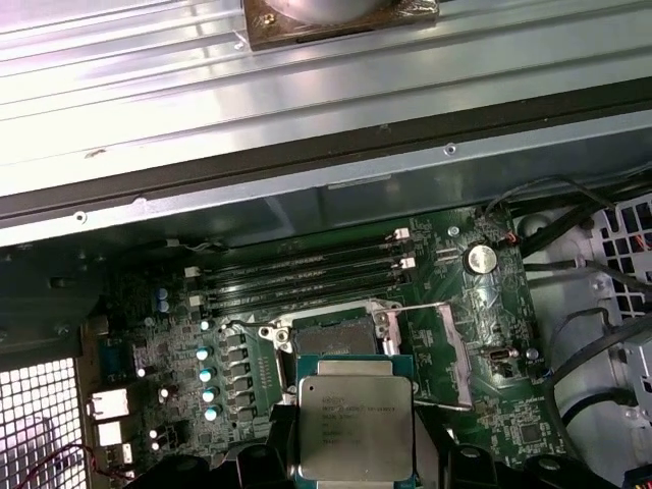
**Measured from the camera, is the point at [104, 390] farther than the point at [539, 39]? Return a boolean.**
false

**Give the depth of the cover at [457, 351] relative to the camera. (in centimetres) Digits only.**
28.1

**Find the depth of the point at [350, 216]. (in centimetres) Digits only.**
26.4

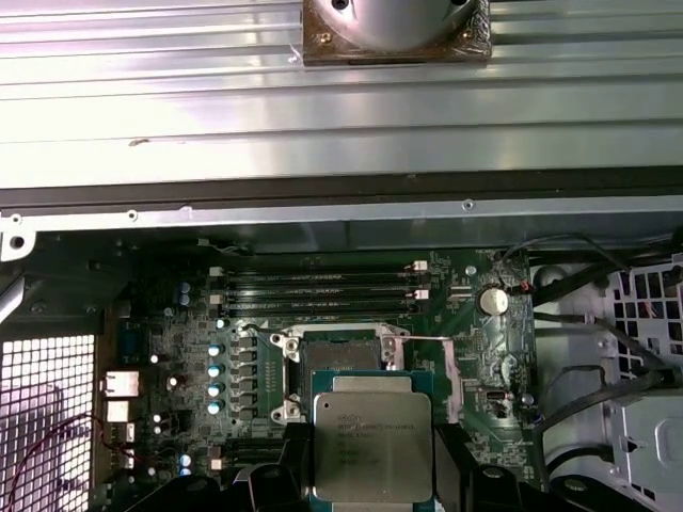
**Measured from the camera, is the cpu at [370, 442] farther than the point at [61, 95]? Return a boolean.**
false

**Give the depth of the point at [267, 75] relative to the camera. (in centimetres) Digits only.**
36.3

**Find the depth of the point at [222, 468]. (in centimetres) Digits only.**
29.1

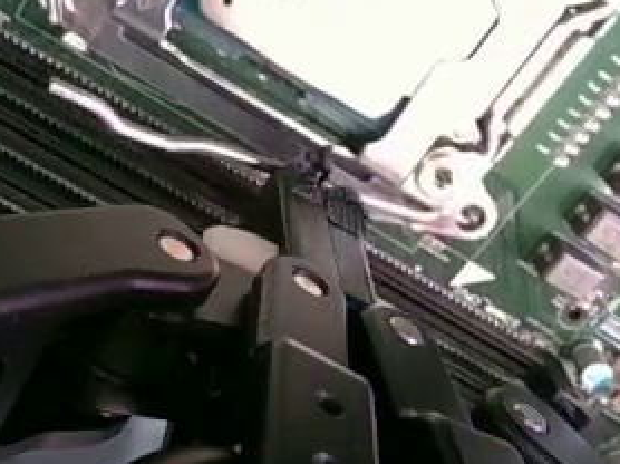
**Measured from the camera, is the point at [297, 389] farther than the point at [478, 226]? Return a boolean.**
false

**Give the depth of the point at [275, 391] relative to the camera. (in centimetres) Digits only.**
9.0

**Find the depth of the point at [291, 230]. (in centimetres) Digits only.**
13.8

